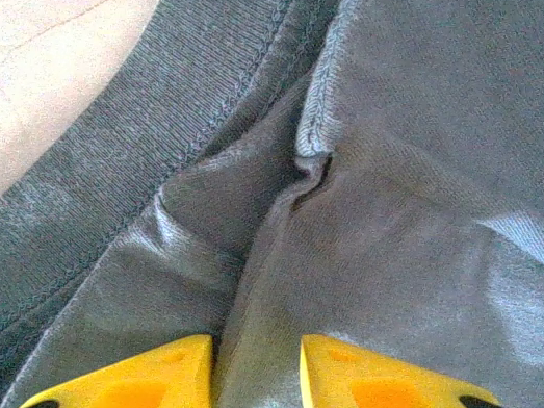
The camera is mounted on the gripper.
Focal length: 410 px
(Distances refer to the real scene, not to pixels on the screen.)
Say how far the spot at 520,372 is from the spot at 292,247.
0.088 m.
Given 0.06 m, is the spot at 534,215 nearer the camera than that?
No.
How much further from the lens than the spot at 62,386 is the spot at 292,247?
0.030 m.
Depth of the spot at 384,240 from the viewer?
0.103 m.
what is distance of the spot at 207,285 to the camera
0.092 m.
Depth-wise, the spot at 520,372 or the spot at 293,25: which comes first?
The spot at 293,25.
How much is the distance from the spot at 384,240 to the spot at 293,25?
0.055 m.
